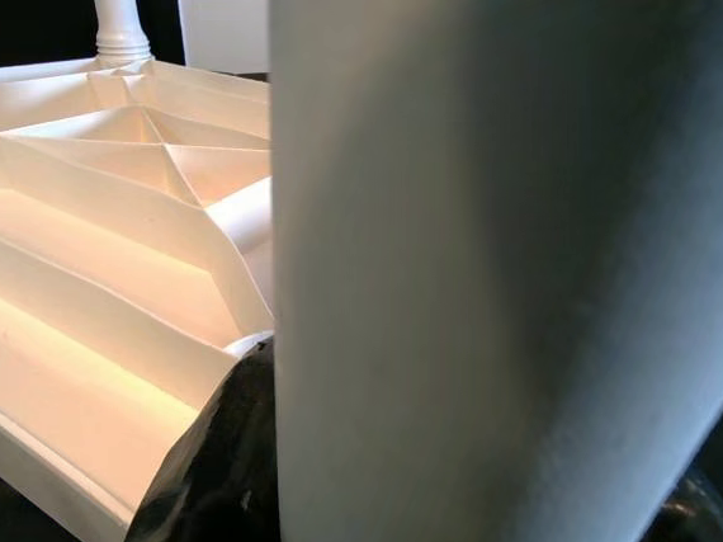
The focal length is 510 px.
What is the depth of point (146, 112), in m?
0.326
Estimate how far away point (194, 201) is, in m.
0.227
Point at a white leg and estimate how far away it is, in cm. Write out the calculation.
Location: (123, 43)
Edges: (97, 34), (140, 26)
Apparent size = √((140 − 97)² + (34 − 26)²) = 44 px
Actual size ≈ 3.5 cm
Depth = focal length × actual size / apparent size = 510 × 3.5 / 44 = 40.6 cm
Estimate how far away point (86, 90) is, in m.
0.388
